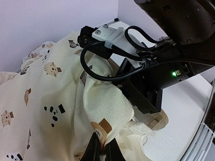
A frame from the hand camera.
<question>Camera distance of point column 99, row 55? Answer in a sentence.</question>
<answer>The estimated depth of point column 99, row 55 from the camera is 14.9 cm.</answer>
<question>Please compare point column 78, row 8 and point column 179, row 105 and say which is nearer to the camera. Answer in a sentence.</question>
<answer>Of point column 179, row 105 and point column 78, row 8, the one nearer the lens is point column 179, row 105.</answer>
<question>Relative to the camera, is point column 105, row 50 nearer than point column 37, row 51?</question>
<answer>yes</answer>
<question>Report the depth value at point column 6, row 61. Answer in a sentence.</question>
<answer>Looking through the camera, point column 6, row 61 is about 41.3 cm away.</answer>
<question>Depth of point column 39, row 38 from the viewer? Answer in a sentence.</question>
<answer>Seen from the camera, point column 39, row 38 lies at a depth of 48.3 cm.</answer>
